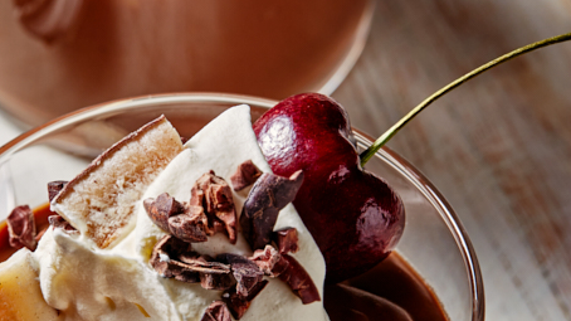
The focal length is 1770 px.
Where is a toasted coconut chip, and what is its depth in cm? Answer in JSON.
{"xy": [117, 183], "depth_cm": 25.8}
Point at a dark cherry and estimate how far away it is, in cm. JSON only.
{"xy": [332, 184], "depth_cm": 25.8}
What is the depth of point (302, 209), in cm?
26.0
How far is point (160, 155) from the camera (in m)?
0.260
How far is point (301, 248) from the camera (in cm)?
25.1
